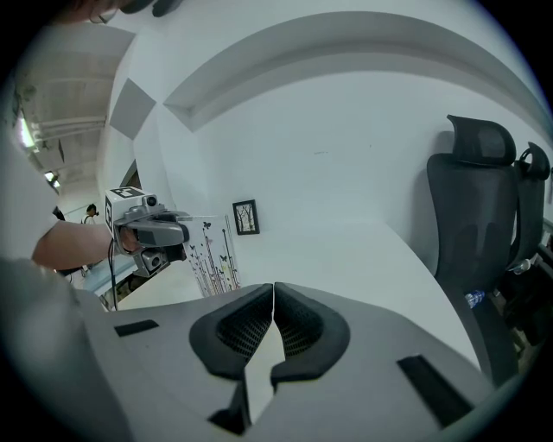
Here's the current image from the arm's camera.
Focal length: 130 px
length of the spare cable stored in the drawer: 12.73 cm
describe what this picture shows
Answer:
A fisheye view past black gripper fingers shows a white surface and wall, a small dark-framed picture, a patterned clear item, a hand holding another gripper device on the left, and black mesh chairs on the right.
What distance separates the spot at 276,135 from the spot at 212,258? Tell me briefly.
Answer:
~47.3 cm
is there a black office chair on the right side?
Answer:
yes, there is
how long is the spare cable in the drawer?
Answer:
12.73 cm
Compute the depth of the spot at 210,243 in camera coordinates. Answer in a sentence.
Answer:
Its depth is about 13.3 cm.
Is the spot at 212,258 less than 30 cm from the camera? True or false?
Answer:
true
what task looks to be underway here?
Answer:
Someone seems to be using hand-held grippers to handle a clear sheet or bag with a colorful stem-like pattern at a white surface.
